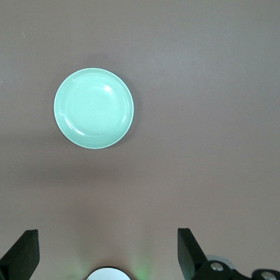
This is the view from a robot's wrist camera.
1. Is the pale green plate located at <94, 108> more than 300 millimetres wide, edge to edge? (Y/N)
N
